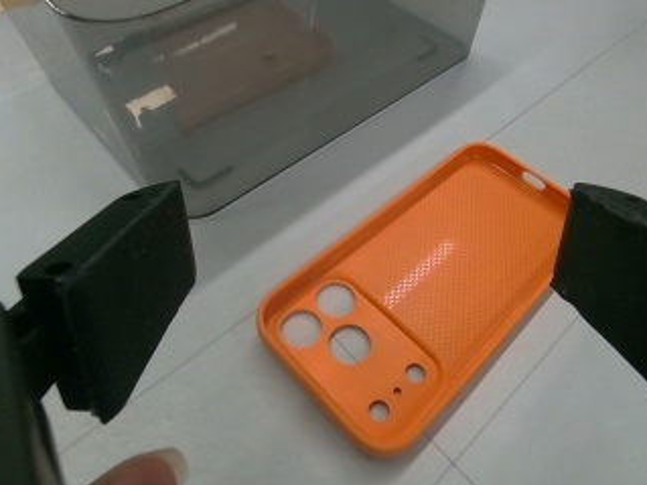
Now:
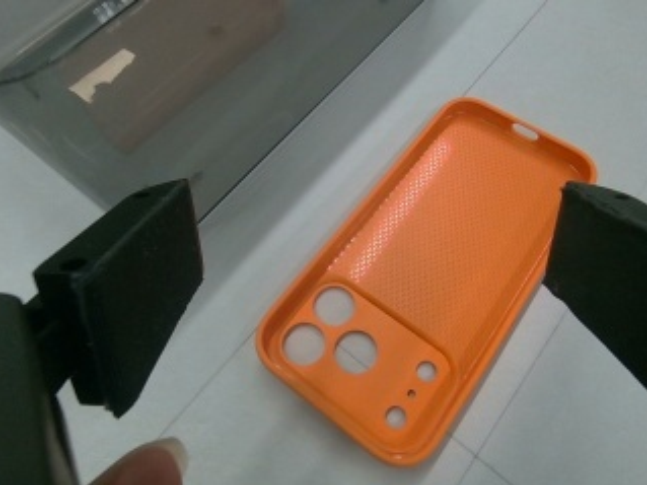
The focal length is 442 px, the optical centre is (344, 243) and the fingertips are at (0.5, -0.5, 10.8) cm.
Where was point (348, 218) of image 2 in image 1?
[359, 227]
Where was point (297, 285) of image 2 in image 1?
[301, 276]
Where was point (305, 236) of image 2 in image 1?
[317, 237]
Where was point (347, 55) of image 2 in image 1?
[382, 93]
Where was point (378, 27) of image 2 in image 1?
[413, 76]
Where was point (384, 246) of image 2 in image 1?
[390, 256]
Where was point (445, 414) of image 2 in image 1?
[427, 416]
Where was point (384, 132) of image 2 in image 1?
[404, 163]
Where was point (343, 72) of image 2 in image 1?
[376, 107]
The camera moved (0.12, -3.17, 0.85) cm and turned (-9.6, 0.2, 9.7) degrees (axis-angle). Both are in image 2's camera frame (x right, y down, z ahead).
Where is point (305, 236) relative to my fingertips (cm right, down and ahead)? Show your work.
In image 1: (317, 237)
Lens distortion: small
With the camera's turn undone = (317, 237) rotated by (9.6, -0.2, -9.7) degrees = (308, 167)
Shift in y = 167 - 236 = -69 px
Pixels from centre = 167 - 243 = -76 px
Depth = (focal length × move down - pixels from centre × move ahead) / shift = (442 × (-3.17) - (-76) × 0.85) / (-69) = (-1401.14 - (-64.6)) / (-69) = -1336.54 / (-69) = 19.4 cm
Right of the camera = (x - centre x) × depth / focal length = (305 - 344) × 19.4 / 442 = -1.7 cm
Down from the camera = (y - centre y) × depth / focal length = (236 - 243) × 19.4 / 442 = -0.3 cm
From the fingertips = (right, down, depth) - fingertips = (-1.7, -0.3, 19.4) - (0.5, -0.5, 10.8) = (-2.2, 0.2, 8.6) cm
Is that point where the fingertips would close? no
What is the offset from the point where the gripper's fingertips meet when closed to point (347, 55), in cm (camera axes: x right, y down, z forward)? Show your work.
In image 1: (382, 93)
Lens distortion: small
With the camera's turn undone = (382, 93) rotated by (9.6, -0.2, -9.7) degrees = (349, 0)
Shift in y = 0 - 55 = -55 px
Pixels from centre = 0 - 243 = -243 px
Depth = (focal length × move down - pixels from centre × move ahead) / shift = (442 × (-3.17) - (-243) × 0.85) / (-55) = (-1401.14 - (-206.55)) / (-55) = -1194.59 / (-55) = 21.7 cm
Right of the camera = (x - centre x) × depth / focal length = (347 - 344) × 21.7 / 442 = 0.1 cm
Down from the camera = (y - centre y) × depth / focal length = (55 - 243) × 21.7 / 442 = -9.2 cm
From the fingertips = (right, down, depth) - fingertips = (0.1, -9.2, 21.7) - (0.5, -0.5, 10.8) = (-0.4, -8.7, 10.9) cm
Is that point where the fingertips would close? no
